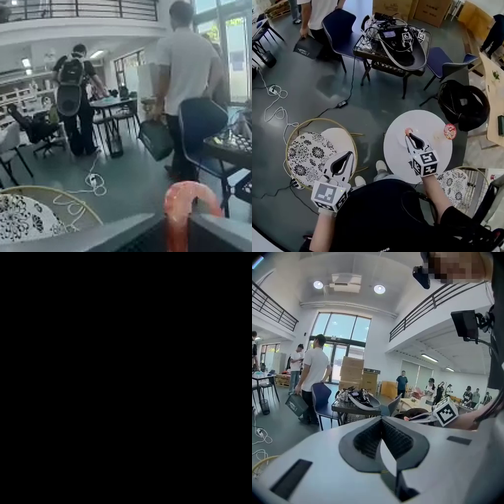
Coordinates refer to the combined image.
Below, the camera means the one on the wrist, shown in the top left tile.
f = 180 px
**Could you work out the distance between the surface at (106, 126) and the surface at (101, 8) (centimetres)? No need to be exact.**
375 centimetres.

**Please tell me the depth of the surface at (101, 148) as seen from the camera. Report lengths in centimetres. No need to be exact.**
302 centimetres.

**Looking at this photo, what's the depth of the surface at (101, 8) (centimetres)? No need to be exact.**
464 centimetres.

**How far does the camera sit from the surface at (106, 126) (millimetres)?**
2834 millimetres.

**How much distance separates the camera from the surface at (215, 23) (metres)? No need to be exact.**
3.96 metres.

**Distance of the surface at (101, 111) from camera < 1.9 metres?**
No.

